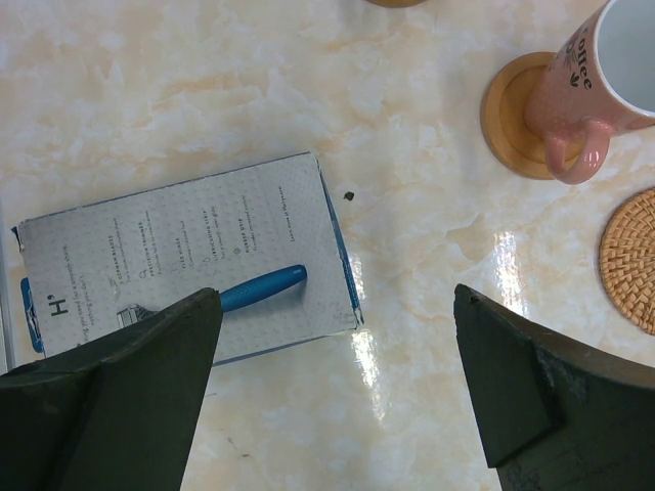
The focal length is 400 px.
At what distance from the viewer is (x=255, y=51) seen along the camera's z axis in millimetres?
280

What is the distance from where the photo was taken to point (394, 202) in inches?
11.00

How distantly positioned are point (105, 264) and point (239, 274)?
0.268ft

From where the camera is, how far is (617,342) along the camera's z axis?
0.919ft

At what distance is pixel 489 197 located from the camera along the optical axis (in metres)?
0.281

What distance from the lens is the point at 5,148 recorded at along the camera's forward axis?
27.4 centimetres

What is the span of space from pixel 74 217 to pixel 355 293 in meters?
0.178

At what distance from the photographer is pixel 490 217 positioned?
0.281 metres

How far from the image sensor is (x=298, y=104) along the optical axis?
0.918 ft

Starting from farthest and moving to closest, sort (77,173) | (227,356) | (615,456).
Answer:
(77,173)
(227,356)
(615,456)

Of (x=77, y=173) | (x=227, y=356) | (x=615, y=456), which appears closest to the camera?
(x=615, y=456)

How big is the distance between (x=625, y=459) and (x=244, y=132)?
267 millimetres

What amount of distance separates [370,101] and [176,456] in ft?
0.804

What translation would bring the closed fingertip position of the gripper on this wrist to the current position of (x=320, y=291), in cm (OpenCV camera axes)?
(-0.8, 0.8, 9.5)

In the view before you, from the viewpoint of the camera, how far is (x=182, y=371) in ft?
0.374

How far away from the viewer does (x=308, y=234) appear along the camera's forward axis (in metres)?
0.244

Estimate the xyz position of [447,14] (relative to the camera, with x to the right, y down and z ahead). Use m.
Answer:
(0.083, -0.166, 0.284)

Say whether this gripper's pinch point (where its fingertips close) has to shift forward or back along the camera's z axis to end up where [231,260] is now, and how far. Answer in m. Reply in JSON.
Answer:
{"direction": "forward", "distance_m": 0.093}

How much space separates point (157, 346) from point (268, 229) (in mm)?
149

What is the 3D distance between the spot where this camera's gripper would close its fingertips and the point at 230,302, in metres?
0.111

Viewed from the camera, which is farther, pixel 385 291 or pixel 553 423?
pixel 385 291

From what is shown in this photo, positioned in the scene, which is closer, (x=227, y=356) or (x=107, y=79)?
(x=227, y=356)

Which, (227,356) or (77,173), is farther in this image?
(77,173)

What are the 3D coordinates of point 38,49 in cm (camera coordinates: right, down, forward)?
(-20.6, -13.7, 27.6)

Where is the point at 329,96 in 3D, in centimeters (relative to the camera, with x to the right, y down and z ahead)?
(-0.3, -10.5, 28.1)

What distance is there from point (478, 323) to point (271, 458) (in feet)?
0.698

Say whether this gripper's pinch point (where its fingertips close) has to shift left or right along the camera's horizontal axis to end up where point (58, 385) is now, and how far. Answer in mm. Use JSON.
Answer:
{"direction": "left", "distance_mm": 46}
